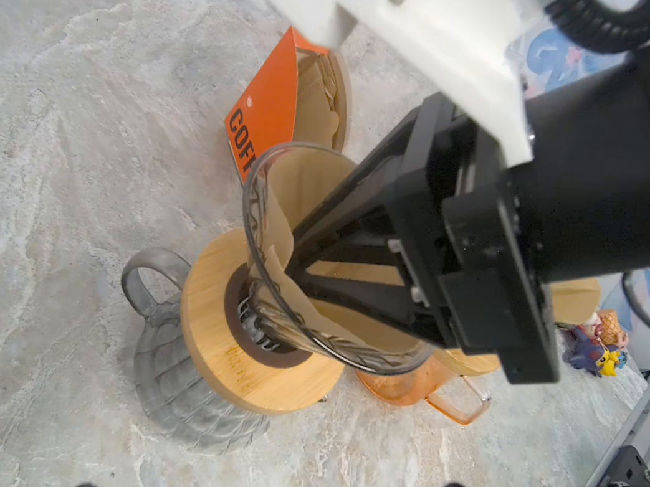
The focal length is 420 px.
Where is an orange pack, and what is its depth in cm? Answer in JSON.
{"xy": [294, 103], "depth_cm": 33.2}
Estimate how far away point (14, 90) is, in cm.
33.5
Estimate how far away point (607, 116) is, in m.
0.113
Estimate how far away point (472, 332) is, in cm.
12.8
